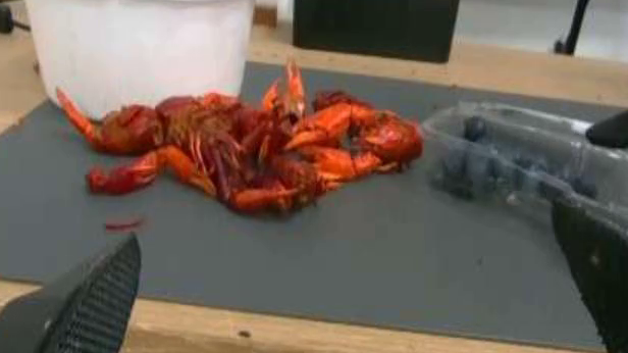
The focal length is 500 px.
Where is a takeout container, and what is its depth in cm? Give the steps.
Pixel: (137, 26)
Endpoints: (32, 33), (249, 28)
Apparent span = √((249 − 32)² + (33 − 28)²) = 217 px
True span ≈ 18.4 cm
Depth = focal length × true span ÷ apparent span = 500 × 18.4 ÷ 217 = 42.4 cm
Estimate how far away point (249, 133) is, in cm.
37.7
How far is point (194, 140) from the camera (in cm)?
35.5
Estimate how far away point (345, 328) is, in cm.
26.0
